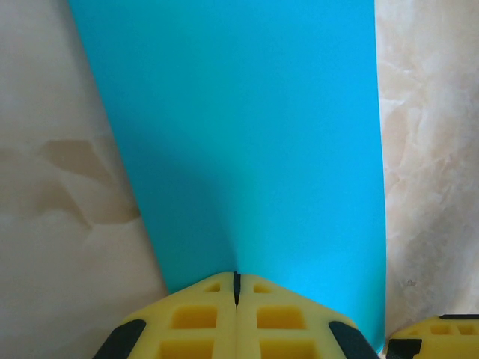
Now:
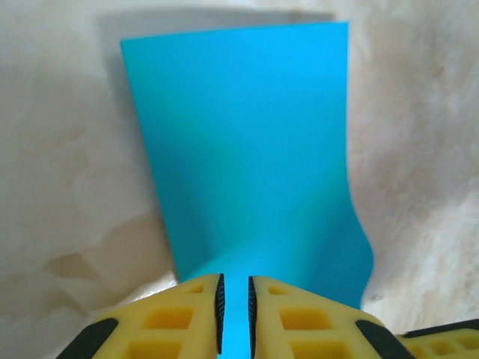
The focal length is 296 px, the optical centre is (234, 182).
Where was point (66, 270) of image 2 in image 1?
[69, 161]
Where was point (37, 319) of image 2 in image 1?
[27, 218]
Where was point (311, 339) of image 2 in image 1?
on the gripper
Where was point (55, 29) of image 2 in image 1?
out of view
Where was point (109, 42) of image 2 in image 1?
out of view
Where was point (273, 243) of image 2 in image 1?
[314, 190]
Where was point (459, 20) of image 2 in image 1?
out of view
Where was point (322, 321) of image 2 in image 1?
on the gripper
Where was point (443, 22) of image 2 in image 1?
out of view
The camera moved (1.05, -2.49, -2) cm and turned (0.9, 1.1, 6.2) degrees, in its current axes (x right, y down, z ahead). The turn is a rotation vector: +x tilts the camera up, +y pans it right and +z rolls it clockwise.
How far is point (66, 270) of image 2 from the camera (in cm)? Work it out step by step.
Same point in image 1: (69, 161)
Lens distortion: small
Without the rotation = (69, 161) rotated by (-0.9, -1.1, -6.2) degrees = (60, 184)
Shift in y = 184 − 270 = -86 px
Pixels from centre = 184 − 182 = 2 px
Depth = (focal length × move down − pixels from centre × move ahead) ÷ shift = (296 × (-2.49) − 2 × (-2)) ÷ (-86) = (-737.04 − (-4)) ÷ (-86) = -733.04 ÷ (-86) = 8.5 cm
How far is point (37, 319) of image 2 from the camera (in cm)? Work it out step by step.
Same point in image 1: (27, 218)
Lens distortion: small
Without the rotation = (27, 218) rotated by (-0.9, -1.1, -6.2) degrees = (23, 246)
Shift in y = 246 − 319 = -73 px
Pixels from centre = 246 − 182 = 64 px
Depth = (focal length × move down − pixels from centre × move ahead) ÷ shift = (296 × (-2.49) − 64 × (-2)) ÷ (-73) = (-737.04 − (-128)) ÷ (-73) = -609.04 ÷ (-73) = 8.3 cm
